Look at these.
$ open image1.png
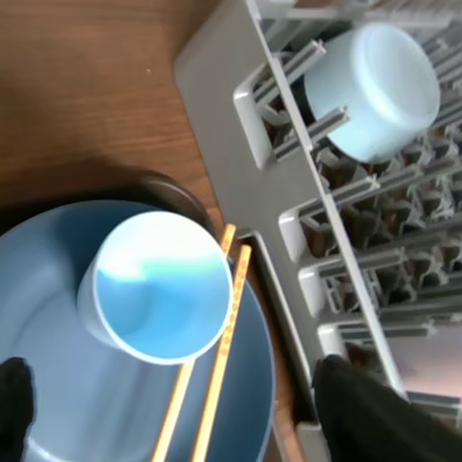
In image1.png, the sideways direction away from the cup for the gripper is left.
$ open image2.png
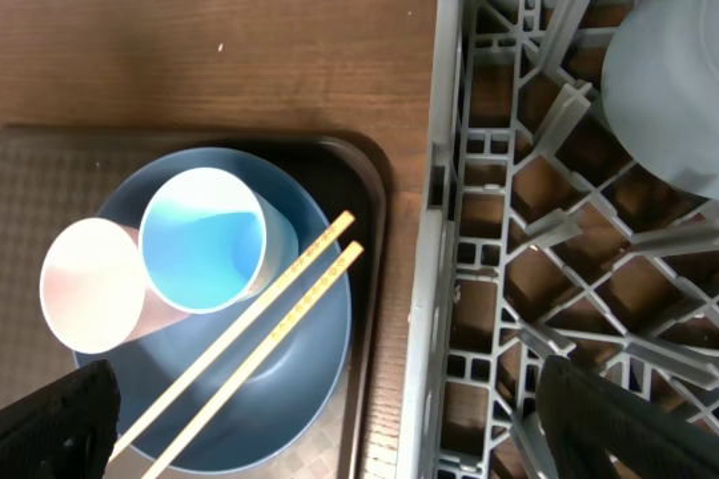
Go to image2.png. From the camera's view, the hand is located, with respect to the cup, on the right.
